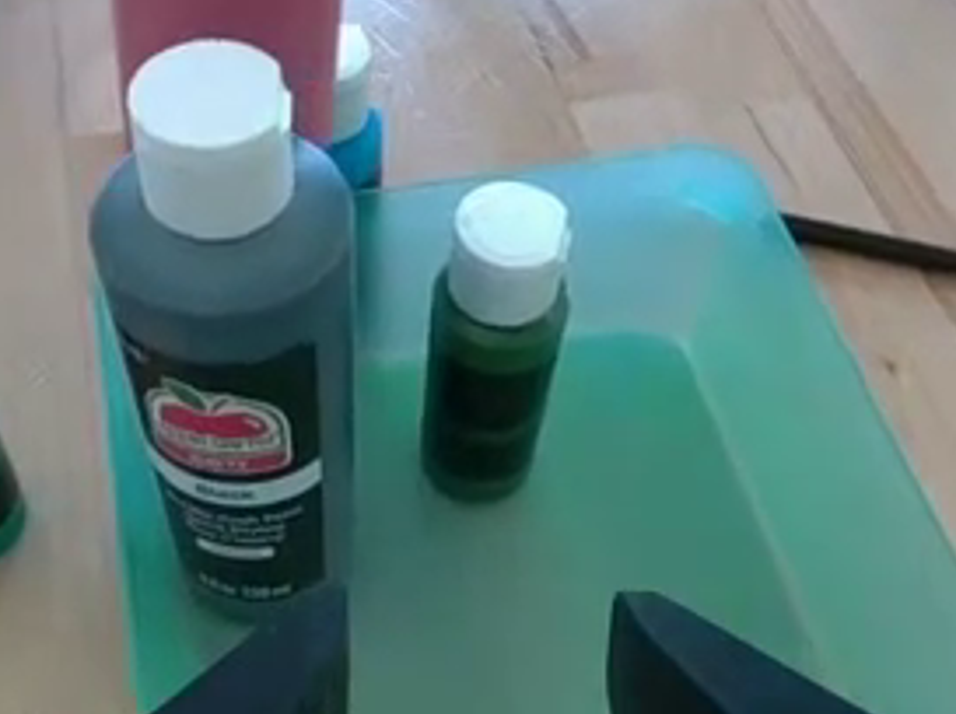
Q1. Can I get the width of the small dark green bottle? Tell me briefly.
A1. Roughly 3.3cm.

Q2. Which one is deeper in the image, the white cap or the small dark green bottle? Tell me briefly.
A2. That would be the small dark green bottle.

